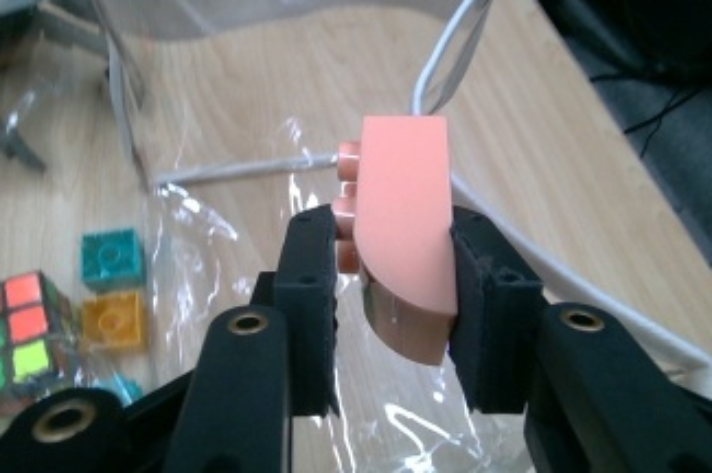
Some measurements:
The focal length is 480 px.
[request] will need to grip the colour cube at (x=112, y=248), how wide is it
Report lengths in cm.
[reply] 3.5
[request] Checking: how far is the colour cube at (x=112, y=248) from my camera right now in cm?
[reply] 29.3
